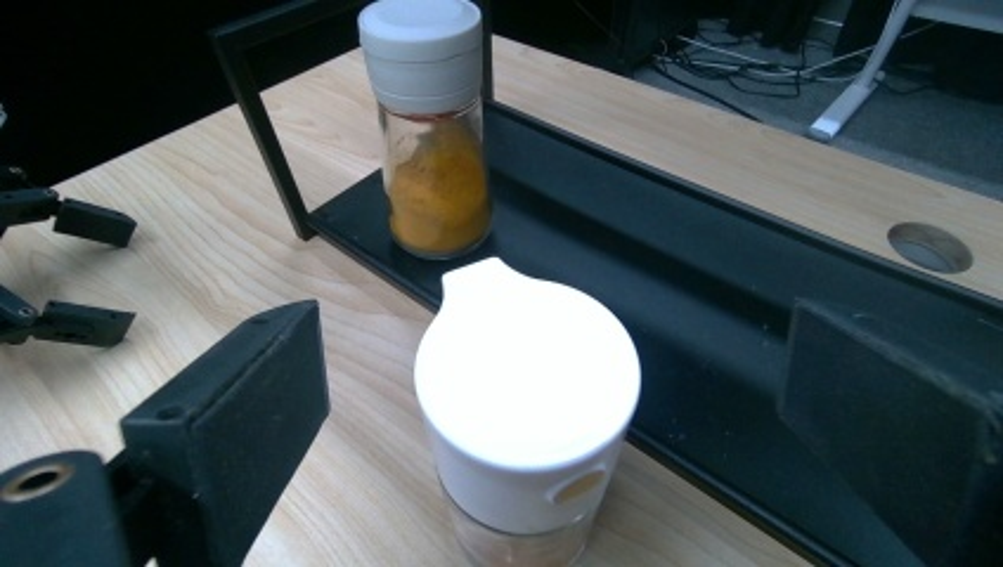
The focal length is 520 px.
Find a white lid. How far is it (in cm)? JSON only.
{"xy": [528, 367], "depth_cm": 13.3}
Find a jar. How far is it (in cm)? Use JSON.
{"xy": [419, 34], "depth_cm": 22.1}
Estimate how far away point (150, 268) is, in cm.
34.1
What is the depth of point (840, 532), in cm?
21.4
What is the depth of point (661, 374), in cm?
26.7
